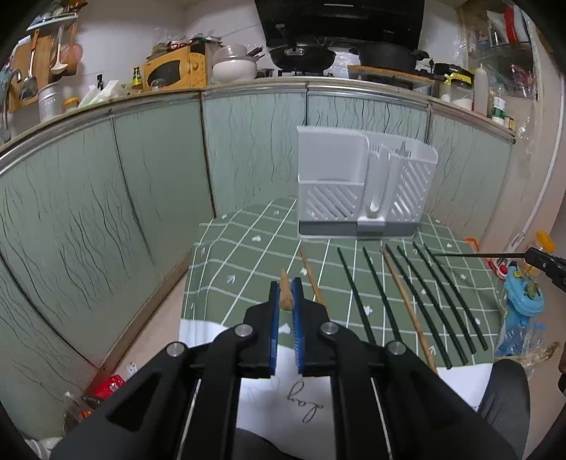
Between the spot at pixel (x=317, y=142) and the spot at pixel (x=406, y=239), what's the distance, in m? 0.251 m
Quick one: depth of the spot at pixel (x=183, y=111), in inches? 26.7 in
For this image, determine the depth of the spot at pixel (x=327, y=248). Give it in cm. 35.8 cm
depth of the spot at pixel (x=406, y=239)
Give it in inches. 14.8 in
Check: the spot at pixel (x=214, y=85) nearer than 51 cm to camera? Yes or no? no
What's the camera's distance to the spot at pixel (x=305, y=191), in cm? 32.4 cm
